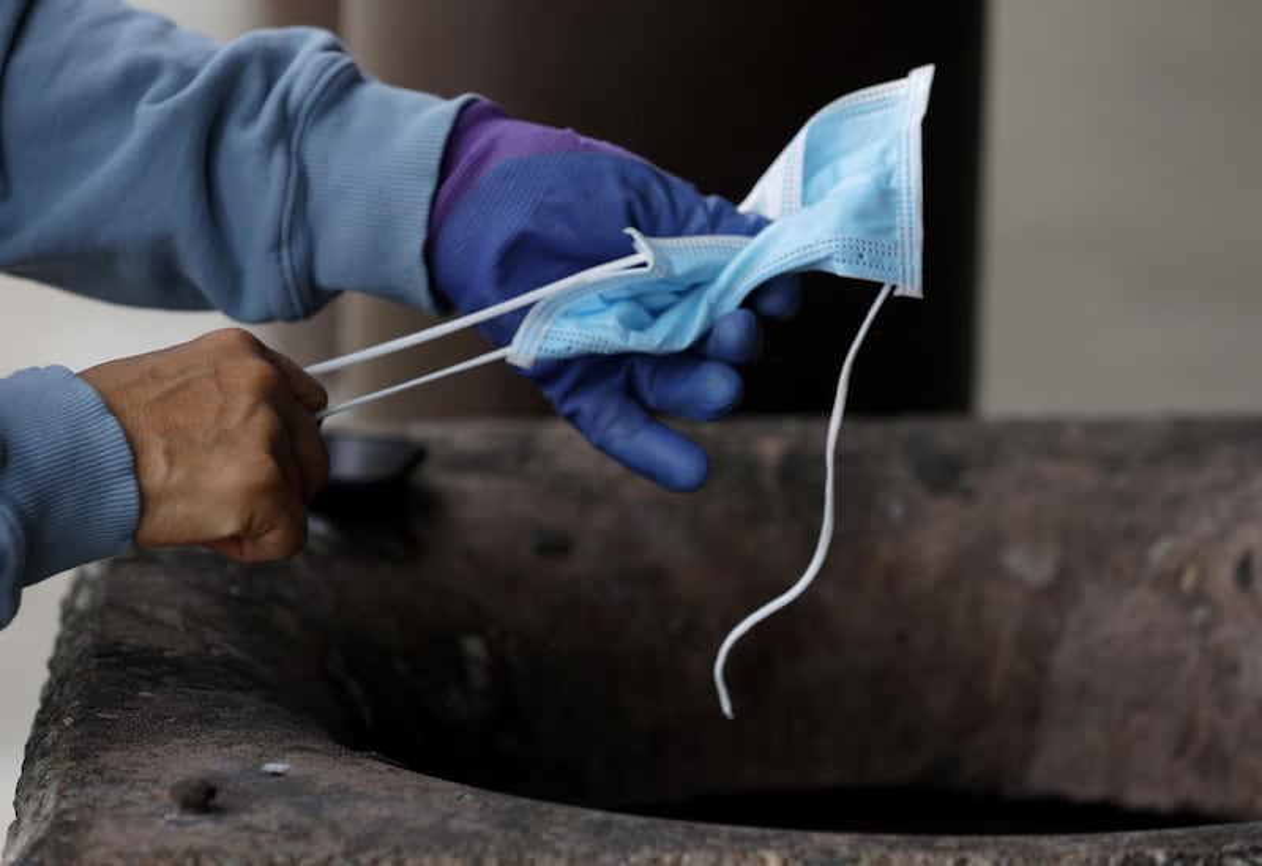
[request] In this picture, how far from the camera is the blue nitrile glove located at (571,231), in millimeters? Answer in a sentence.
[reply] Measured from the camera, the blue nitrile glove located at (571,231) is 1133 mm away.
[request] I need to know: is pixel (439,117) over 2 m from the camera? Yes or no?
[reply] No.
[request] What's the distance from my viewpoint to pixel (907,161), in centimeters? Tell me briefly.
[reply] The z-distance from the camera to pixel (907,161) is 109.5 cm.
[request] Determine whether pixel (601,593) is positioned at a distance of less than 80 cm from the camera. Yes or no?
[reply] No.
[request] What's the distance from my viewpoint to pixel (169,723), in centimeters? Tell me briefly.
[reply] Pixel (169,723) sits 102.4 cm from the camera.
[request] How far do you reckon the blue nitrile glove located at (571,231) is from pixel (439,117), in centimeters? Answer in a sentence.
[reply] Taking depth into account, the blue nitrile glove located at (571,231) and pixel (439,117) are 7.6 cm apart.
